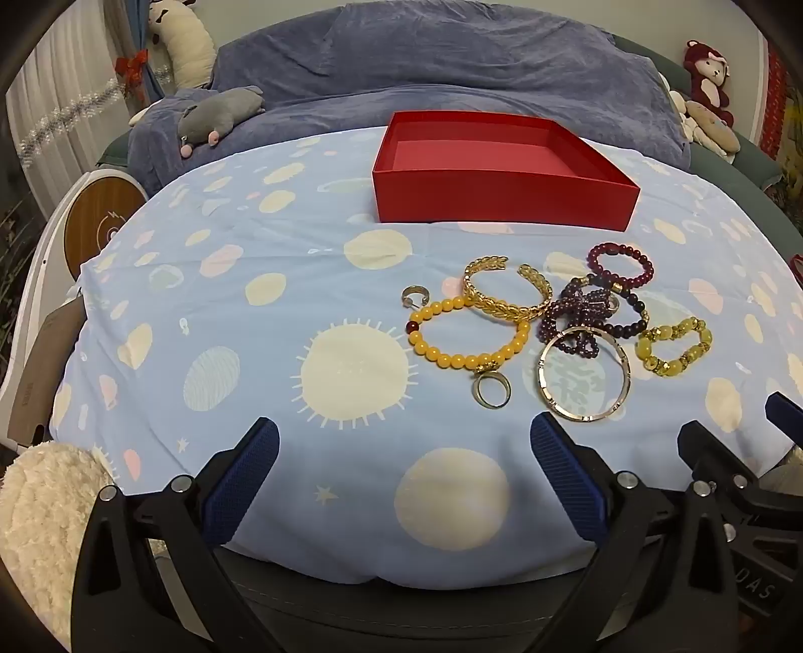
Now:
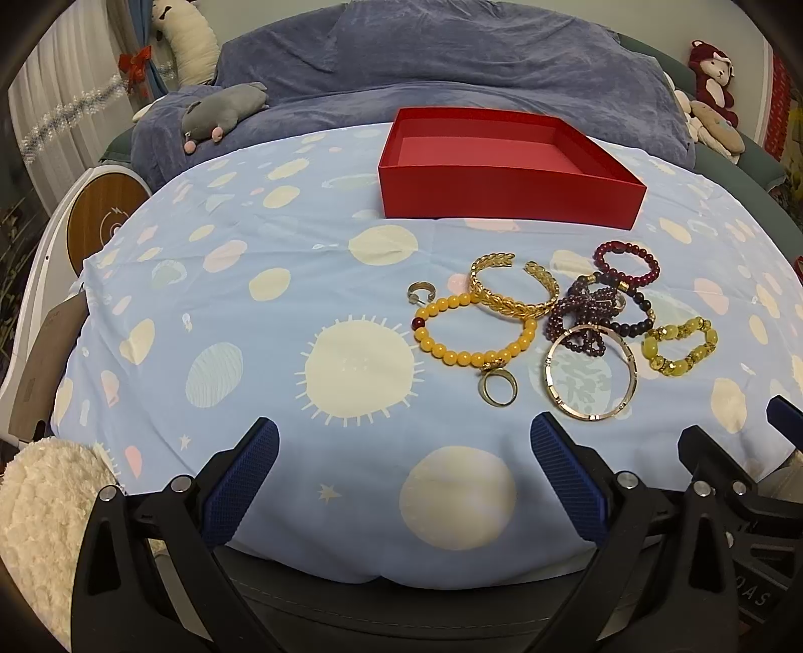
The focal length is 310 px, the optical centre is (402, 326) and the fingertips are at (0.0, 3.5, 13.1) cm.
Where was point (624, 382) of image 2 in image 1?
[618, 383]
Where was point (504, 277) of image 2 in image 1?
[497, 280]
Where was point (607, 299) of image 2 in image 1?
[600, 300]
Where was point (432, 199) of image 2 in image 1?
[426, 203]
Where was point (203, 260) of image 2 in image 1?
[200, 264]
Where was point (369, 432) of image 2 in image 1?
[365, 434]
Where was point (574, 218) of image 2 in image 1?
[568, 220]
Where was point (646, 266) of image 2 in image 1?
[640, 268]
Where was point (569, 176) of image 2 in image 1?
[563, 179]
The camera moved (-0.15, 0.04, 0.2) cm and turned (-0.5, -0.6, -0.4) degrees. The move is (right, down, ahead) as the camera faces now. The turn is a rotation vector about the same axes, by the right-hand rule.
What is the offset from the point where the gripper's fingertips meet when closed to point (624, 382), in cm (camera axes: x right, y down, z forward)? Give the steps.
Match in image 1: (618, 383)
Lens distortion: too large to triangulate
Depth by eye: about 14.2 cm
Right of the camera: about 12.8 cm
Down from the camera: about 3.2 cm
Offset = (right, down, depth) - fingertips = (12.8, 3.2, 14.2) - (0.0, 3.5, 13.1) = (12.8, -0.3, 1.1) cm
Would closing now pinch that exact spot? no
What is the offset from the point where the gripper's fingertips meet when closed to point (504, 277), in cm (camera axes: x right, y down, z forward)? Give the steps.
Match in image 1: (497, 280)
Lens distortion: small
With the camera's turn undone = (497, 280) rotated by (0.5, 0.6, 0.4) degrees = (501, 278)
Disparity in x = 501 - 504 = -3 px, too small to triangulate
Depth by eye: about 19.8 cm
Right of the camera: about 6.9 cm
Down from the camera: about -3.3 cm
Offset = (right, down, depth) - fingertips = (6.9, -3.3, 19.8) - (0.0, 3.5, 13.1) = (6.9, -6.8, 6.7) cm
Would closing now pinch that exact spot? no
